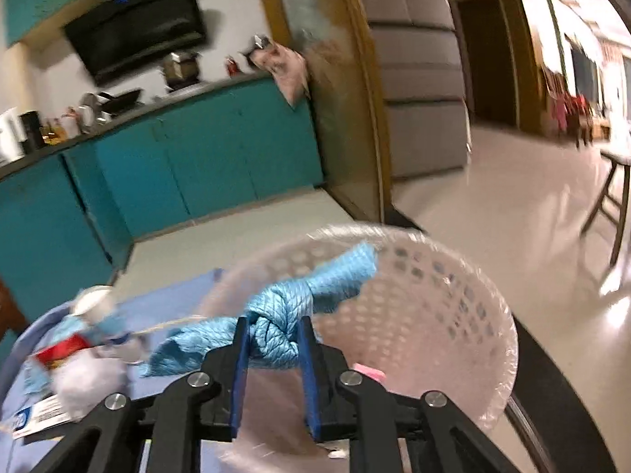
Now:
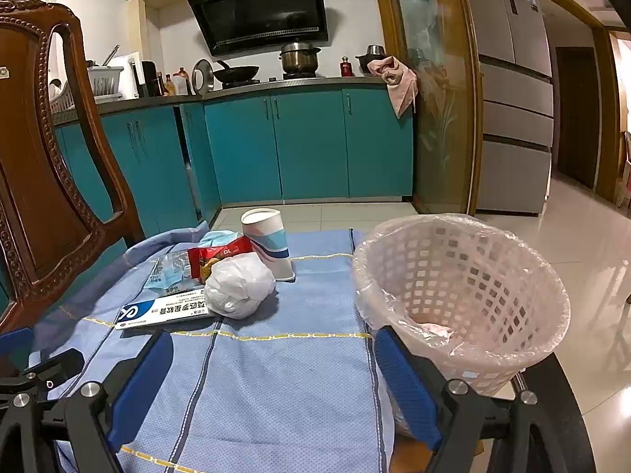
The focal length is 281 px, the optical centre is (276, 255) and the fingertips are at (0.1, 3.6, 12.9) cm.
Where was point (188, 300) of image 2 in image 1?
[52, 406]
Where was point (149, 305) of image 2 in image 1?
[30, 412]
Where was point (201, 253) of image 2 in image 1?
[48, 354]
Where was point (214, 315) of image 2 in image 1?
[72, 421]
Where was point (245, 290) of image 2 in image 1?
[80, 398]
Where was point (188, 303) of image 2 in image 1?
[53, 409]
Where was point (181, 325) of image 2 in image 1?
[55, 431]
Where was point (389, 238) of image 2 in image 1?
[243, 284]
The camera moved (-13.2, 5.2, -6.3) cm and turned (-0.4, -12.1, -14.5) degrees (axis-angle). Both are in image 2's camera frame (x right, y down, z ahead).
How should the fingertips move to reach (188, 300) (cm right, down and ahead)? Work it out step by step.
Match in image 1: (52, 406)
Lens distortion: too large to triangulate
Depth by eye ≈ 32.3 cm
Right of the camera ≈ -10.6 cm
Down from the camera ≈ 5.4 cm
Offset = (right, down, depth) - fingertips = (-10.6, 5.4, 32.3) - (0.1, 3.6, 12.9) = (-10.7, 1.8, 19.4) cm
Between the fingers? no
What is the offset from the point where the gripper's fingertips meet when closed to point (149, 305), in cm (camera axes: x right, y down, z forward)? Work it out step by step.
Match in image 1: (30, 412)
Lens distortion: too large to triangulate
Depth by eye ≈ 32.8 cm
Right of the camera ≈ -16.2 cm
Down from the camera ≈ 6.3 cm
Offset = (right, down, depth) - fingertips = (-16.2, 6.3, 32.8) - (0.1, 3.6, 12.9) = (-16.3, 2.7, 19.9) cm
Between the fingers? no
